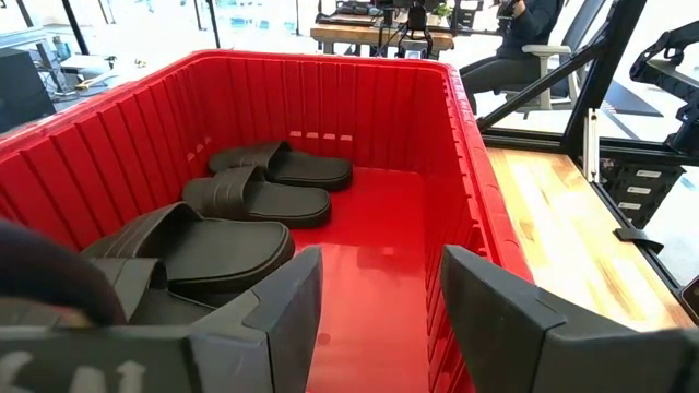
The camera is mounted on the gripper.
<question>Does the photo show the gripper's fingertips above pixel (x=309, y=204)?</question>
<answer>No</answer>
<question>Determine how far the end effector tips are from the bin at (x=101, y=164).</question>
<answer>0.418 meters</answer>
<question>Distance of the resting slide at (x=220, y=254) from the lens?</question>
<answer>0.344 meters</answer>
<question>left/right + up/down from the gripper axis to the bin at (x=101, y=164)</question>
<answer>Left by 0.297 meters, down by 0.042 meters</answer>
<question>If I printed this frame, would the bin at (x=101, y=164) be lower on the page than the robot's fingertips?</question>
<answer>No</answer>
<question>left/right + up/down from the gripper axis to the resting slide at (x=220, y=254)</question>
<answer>Left by 0.139 meters, down by 0.112 meters</answer>
